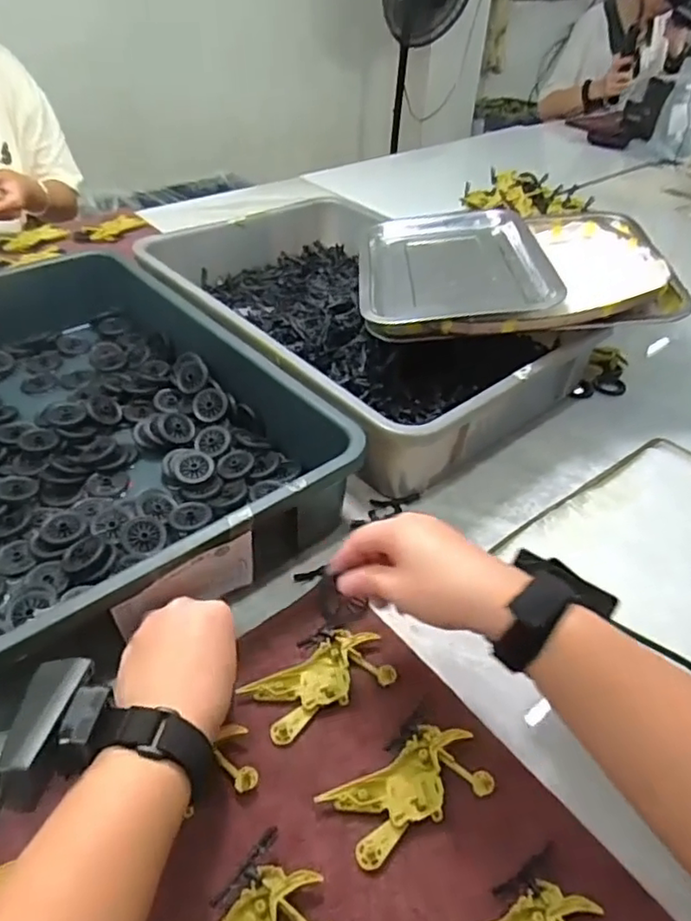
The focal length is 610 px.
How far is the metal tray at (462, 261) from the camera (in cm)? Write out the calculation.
Edge pixels: (359, 308), (566, 287)
True size ≈ 24.5 cm
Apparent size = sqrt((566 - 359)^2 + (308 - 287)^2) = 208 px
Distance from the camera = focal length * true size / apparent size = 610 * 24.5 / 208 = 71.9 cm
